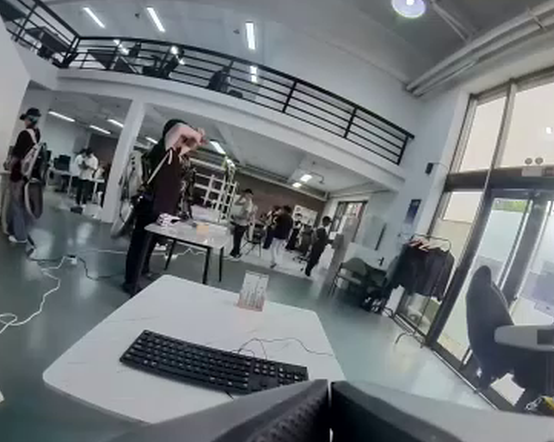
Find the distance between pixel x=448, y=229 and the camera. Report lengths in meters. Number only. -> 3.03
Pixel x=494, y=143 and pixel x=214, y=152: which is further from the camera? -> pixel x=214, y=152
What's the length of the vector from pixel x=321, y=83 to pixel x=214, y=152 (meters)? Number only. -> 3.03
How far into the scene is pixel x=321, y=83, counting from the camera (meters)? Number only. -> 4.28
Estimate depth: pixel x=260, y=100. Report lengths in meters. Number only. -> 4.32
How far away does pixel x=300, y=238 sit from the point where this was shot (meters)? Number only. -> 5.48
dist pixel x=448, y=229 to pixel x=260, y=100 (meters)? Number only. -> 4.02
how far is it pixel x=261, y=174 to pixel x=300, y=238
Report lengths in meters. Number only. -> 1.93
